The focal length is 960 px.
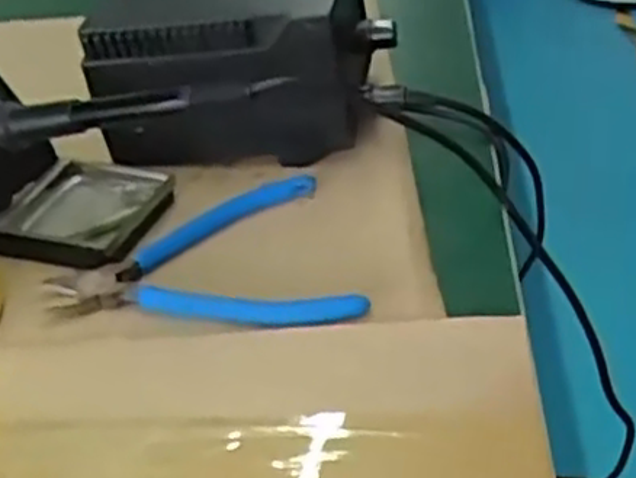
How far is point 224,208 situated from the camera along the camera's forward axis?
509mm

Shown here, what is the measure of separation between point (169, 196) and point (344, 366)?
0.164 meters

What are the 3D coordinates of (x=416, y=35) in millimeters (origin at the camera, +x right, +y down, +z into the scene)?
(91, -186, 886)

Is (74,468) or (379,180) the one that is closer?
(74,468)

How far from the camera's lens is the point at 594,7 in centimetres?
268.4

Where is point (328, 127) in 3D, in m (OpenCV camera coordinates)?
(0.007, -0.061, 0.532)

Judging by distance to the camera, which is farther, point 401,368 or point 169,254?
point 169,254

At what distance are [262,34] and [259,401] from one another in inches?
8.00

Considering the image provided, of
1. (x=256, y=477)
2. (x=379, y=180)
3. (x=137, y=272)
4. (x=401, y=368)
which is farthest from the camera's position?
(x=379, y=180)

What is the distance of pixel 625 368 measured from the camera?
156.7cm

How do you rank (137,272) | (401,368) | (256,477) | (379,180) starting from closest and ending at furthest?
(256,477), (401,368), (137,272), (379,180)

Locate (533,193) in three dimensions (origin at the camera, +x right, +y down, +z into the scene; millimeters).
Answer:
(132, -28, 581)

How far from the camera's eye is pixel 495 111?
6.331 feet

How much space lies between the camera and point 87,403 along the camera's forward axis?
0.407 metres

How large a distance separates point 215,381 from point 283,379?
0.029 m

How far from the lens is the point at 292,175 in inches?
21.42

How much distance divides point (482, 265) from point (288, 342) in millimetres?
114

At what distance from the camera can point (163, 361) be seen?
0.422 meters

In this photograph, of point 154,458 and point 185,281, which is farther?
point 185,281

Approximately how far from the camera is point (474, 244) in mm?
490

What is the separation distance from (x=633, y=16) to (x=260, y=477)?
2.535 m

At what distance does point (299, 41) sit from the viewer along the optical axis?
494 mm

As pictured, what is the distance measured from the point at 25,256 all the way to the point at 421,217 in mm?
197
